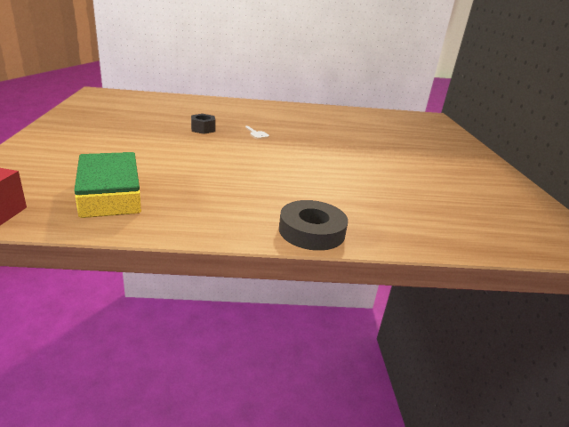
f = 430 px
Measure the straight-line distance from the spot at (86, 216) to the nut at (203, 124). (in cm)
29.3 cm.
Measure the straight-line distance from the spot at (276, 268) to the spot at (329, 163). (in cm)
25.6 cm.
Measure the straight-line distance from the spot at (70, 174) to the sponge at (107, 185). (in cm)
11.8 cm.
Measure the straight-line distance from the spot at (452, 173) to the spot at (145, 389). (in cm)
87.0 cm.
Taking the spot at (70, 174) as the closer one, how much farther is the nut at (203, 124) (cm)?
16.1 cm.
Estimate the distance between the camera and the sponge at (107, 185). (in cm)
43.0 cm.
Is the spot at (151, 81) farther from the camera than the spot at (276, 268), or is it the other way around?
The spot at (151, 81).
Depth to the spot at (452, 173), please. (in cm)
63.7 cm.
